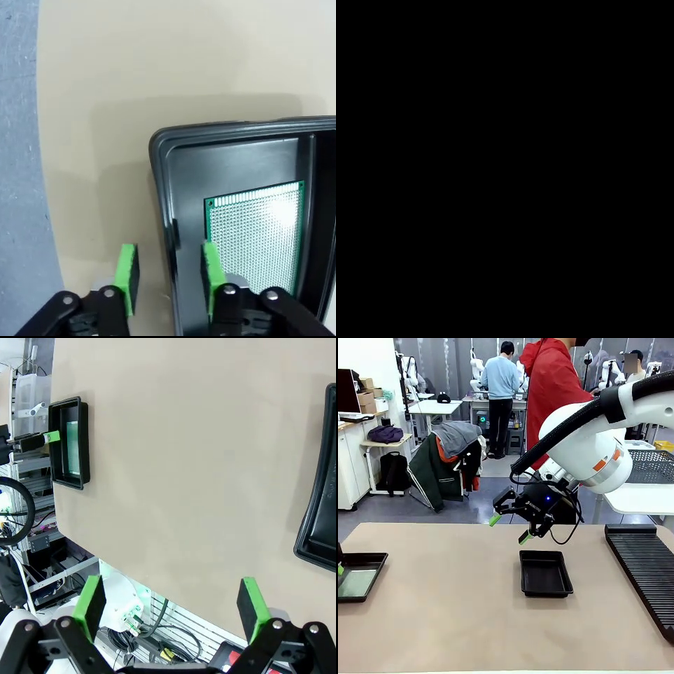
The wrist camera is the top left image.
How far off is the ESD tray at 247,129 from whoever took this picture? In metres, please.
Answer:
0.142 m
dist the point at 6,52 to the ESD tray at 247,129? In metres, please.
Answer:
1.043 m
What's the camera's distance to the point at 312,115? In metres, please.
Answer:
0.184 m
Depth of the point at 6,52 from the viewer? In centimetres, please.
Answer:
85.2 cm
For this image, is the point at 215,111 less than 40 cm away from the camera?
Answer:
yes
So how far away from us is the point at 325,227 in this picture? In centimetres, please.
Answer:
18.5 cm
